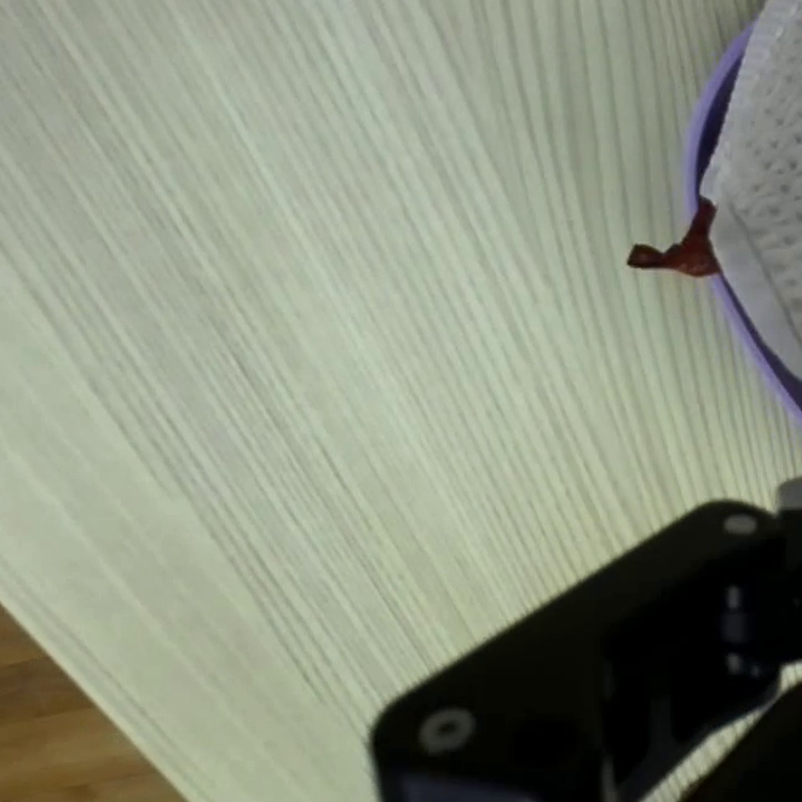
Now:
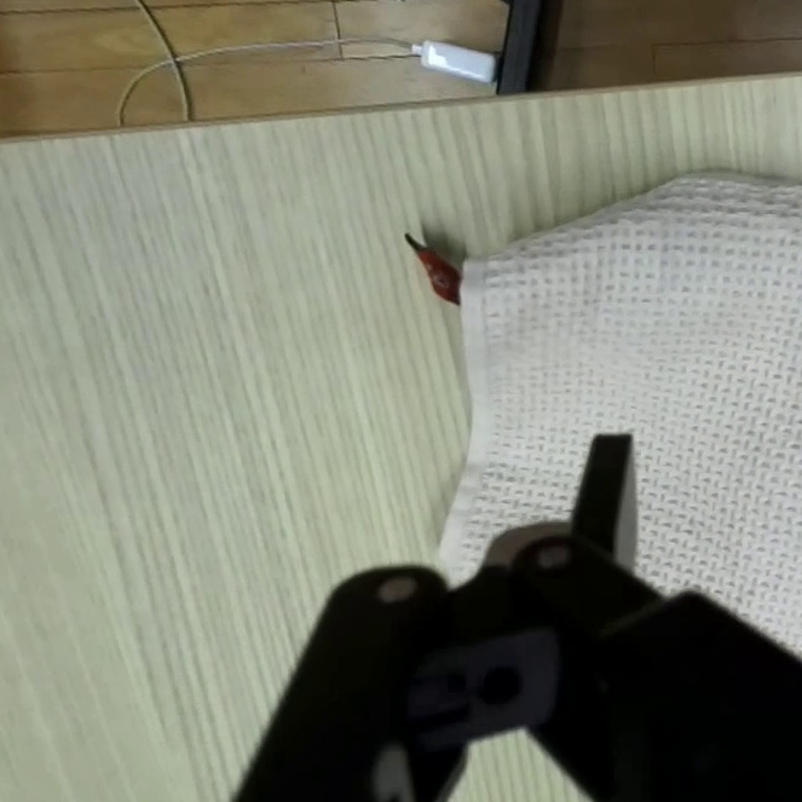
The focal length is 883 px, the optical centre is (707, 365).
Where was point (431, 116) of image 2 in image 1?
out of view
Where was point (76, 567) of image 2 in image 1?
[6, 326]
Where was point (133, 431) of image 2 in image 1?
[1, 166]
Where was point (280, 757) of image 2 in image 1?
on the gripper
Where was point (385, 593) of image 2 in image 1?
on the gripper
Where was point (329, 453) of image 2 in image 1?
[212, 161]
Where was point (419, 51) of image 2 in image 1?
out of view
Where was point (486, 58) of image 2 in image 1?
out of view
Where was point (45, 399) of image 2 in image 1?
out of view
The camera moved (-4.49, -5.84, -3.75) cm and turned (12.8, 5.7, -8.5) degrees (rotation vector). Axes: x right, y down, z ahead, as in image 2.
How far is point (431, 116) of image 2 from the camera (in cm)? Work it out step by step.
Same point in image 1: out of view, so can't triangulate
Depth ≈ 28.0 cm
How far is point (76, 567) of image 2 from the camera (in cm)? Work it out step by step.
Same point in image 1: (6, 326)
Lens distortion: small
With the camera's turn undone = (6, 326) rotated by (-12.8, -5.7, 8.5) degrees = (-151, 409)
Shift in x = -151 − 76 = -227 px
Pixels from centre = -151 − 707 = -858 px
Depth = (focal length × move right − pixels from centre × move ahead) / shift = (883 × (-4.49) − (-858) × (-3.75)) / (-227) = (-3964.67 − 3217.5) / (-227) = -7182.17 / (-227) = 31.6 cm
